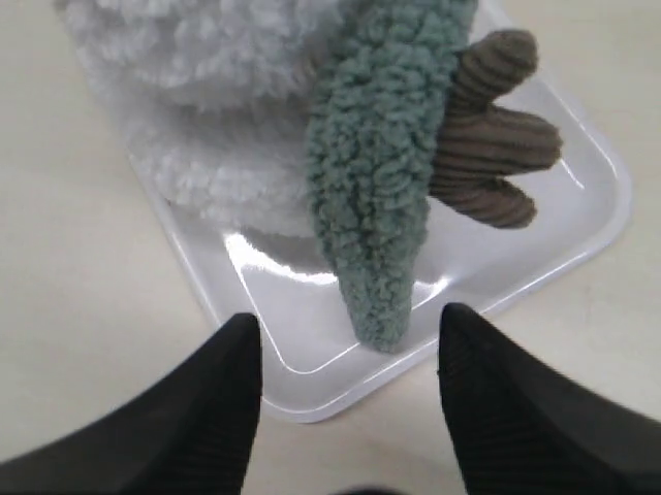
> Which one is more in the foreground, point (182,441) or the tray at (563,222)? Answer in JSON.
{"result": "point (182,441)"}
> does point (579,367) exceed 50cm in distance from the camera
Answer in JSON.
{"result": false}
